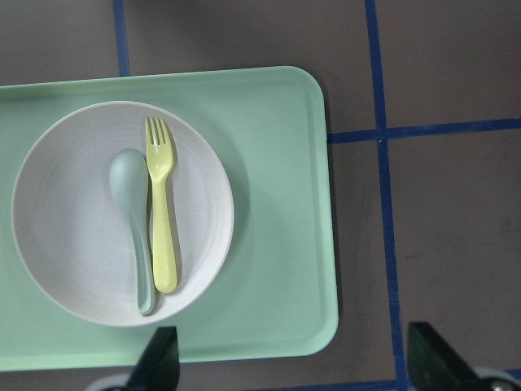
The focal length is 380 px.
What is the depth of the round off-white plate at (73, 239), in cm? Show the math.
Actual size ~ 19.9 cm
Edge pixels: (122, 102), (122, 326)
Size in pixels = 326 - 102 = 224 px
Distance from the camera = focal length * actual size / size in pixels = 380 * 19.9 / 224 = 33.8 cm
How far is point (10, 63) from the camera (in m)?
0.361
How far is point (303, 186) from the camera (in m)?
0.357
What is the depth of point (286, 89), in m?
0.356
